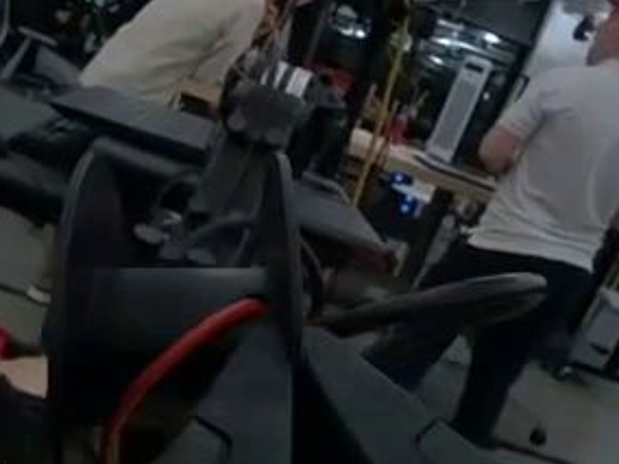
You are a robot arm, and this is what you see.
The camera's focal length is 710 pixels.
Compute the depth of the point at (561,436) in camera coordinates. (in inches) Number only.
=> 131.0
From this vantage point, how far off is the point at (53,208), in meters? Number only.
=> 0.979
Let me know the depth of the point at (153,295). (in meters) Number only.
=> 0.127
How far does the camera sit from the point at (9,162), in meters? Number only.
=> 1.001
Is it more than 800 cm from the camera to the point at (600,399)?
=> No
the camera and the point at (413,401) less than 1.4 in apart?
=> No
